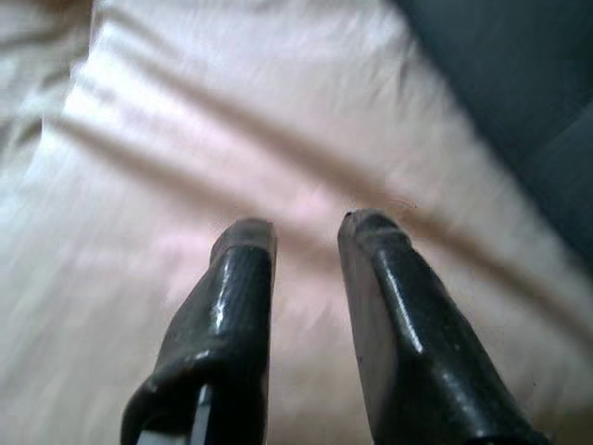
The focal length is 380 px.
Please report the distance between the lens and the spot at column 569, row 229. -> Depth: 23.9 cm.
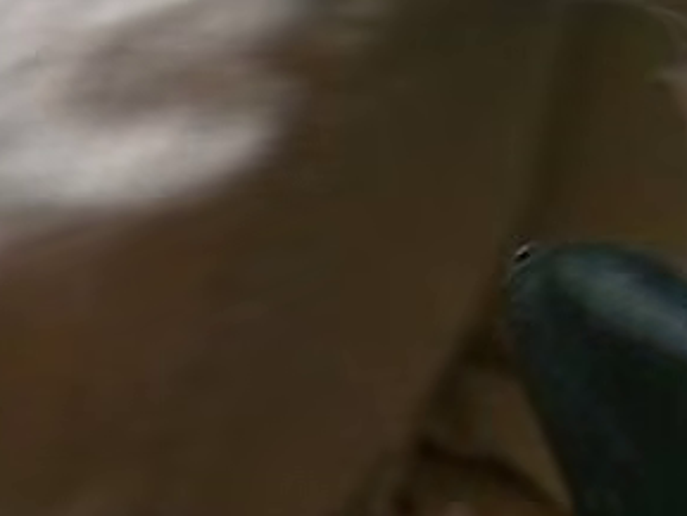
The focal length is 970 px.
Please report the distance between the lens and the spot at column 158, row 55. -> Depth: 14.5 cm.
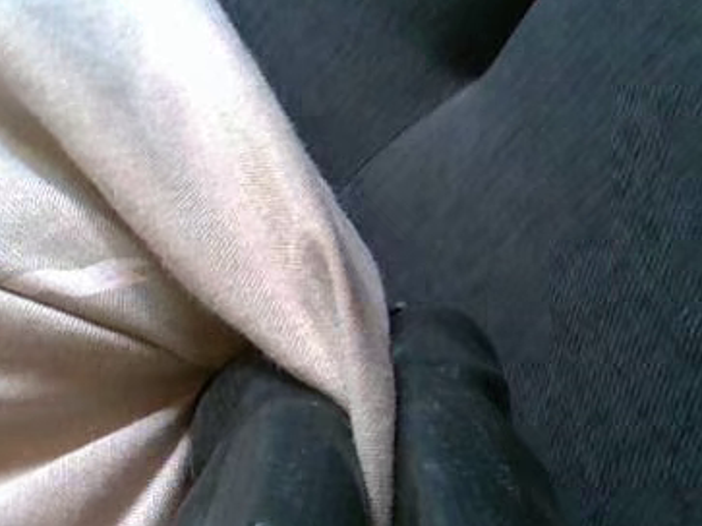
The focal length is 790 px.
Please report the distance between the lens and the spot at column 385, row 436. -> Depth: 6.5 cm.
